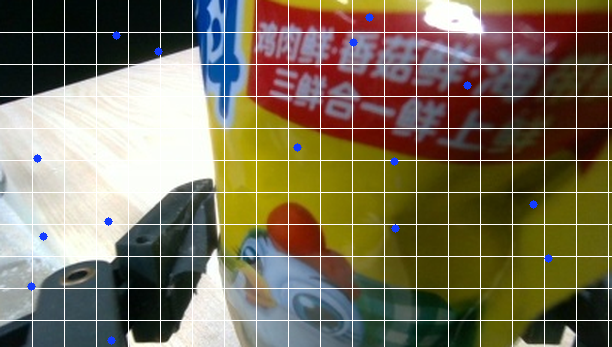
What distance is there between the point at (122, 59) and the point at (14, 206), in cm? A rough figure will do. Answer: 43cm
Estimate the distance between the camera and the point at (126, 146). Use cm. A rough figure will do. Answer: 29cm
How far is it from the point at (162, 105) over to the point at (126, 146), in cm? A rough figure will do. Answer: 9cm
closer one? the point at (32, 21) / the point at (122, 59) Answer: the point at (32, 21)
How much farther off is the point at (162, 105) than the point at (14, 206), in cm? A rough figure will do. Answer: 13cm
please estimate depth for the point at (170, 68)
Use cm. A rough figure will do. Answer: 49cm
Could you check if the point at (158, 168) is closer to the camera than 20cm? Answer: no
